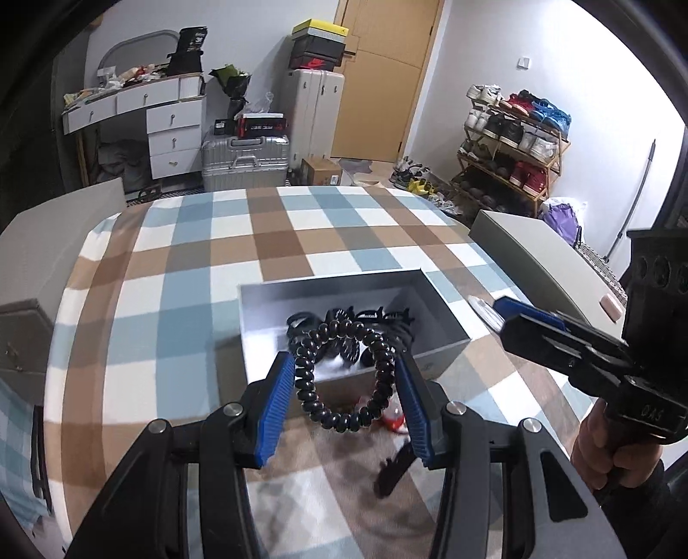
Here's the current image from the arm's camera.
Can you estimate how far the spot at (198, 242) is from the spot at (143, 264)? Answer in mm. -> ~87 millimeters
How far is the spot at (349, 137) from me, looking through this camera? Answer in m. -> ~2.001 meters
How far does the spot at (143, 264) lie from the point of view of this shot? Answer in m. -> ~0.282 meters
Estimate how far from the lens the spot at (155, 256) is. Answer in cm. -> ~29.7 centimeters
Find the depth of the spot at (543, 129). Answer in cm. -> ~88.7 centimeters
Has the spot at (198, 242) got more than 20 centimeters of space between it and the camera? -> yep
